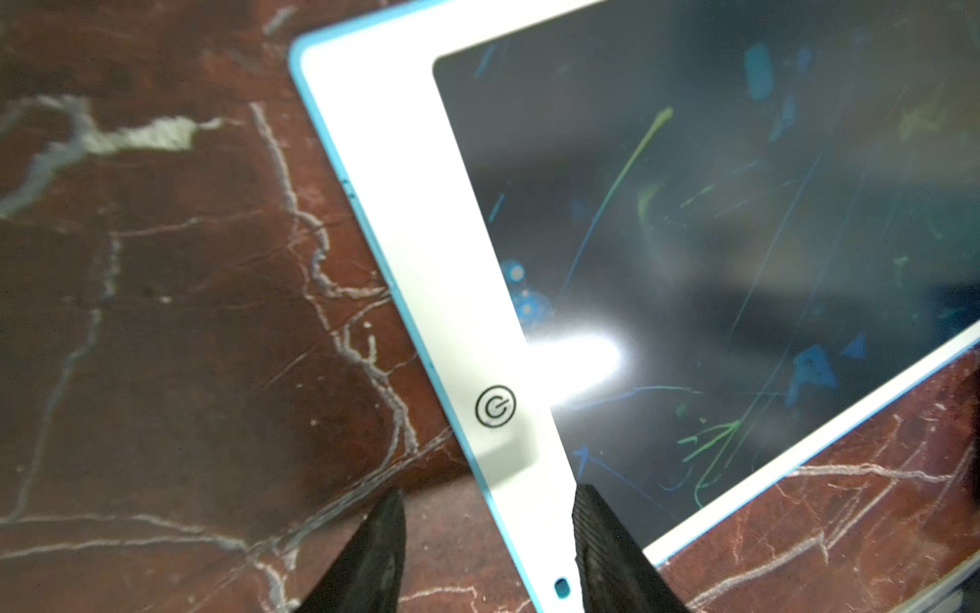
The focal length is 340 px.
If this shot were displayed mirrored, like a selfie preview, is the round button at (x=495, y=403) on the left or right of the drawing tablet at (x=665, y=198)? Format: JSON
Answer: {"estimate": "right"}
Suppose the picture is reflected across a vertical line. Would the drawing tablet at (x=665, y=198) then sit to the left or right of the round button at (x=495, y=403)? Format: JSON
Answer: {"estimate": "left"}
